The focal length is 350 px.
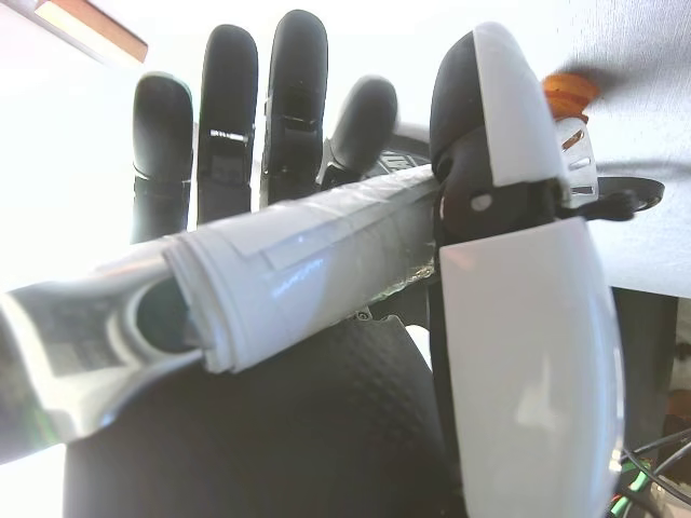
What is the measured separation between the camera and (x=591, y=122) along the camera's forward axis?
0.659ft

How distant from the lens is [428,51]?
0.184 m

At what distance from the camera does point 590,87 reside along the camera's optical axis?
0.172 m

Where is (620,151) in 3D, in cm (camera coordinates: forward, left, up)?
(21.8, -18.1, 8.4)

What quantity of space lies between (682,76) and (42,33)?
0.428 metres

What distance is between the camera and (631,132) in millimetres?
198

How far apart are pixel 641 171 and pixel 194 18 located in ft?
1.036

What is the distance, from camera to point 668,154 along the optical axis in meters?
0.206

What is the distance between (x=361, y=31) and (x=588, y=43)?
11.2 cm

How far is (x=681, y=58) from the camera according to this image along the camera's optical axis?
14.2cm

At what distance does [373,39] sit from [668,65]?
0.144 meters

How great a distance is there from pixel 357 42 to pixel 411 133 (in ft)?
0.307

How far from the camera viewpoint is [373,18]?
0.172 m

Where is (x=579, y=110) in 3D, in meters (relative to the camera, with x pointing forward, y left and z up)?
(0.177, -0.124, 0.090)

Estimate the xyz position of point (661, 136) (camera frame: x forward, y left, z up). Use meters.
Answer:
(0.193, -0.187, 0.084)

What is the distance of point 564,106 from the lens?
0.575 ft

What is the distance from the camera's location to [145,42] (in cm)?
24.2
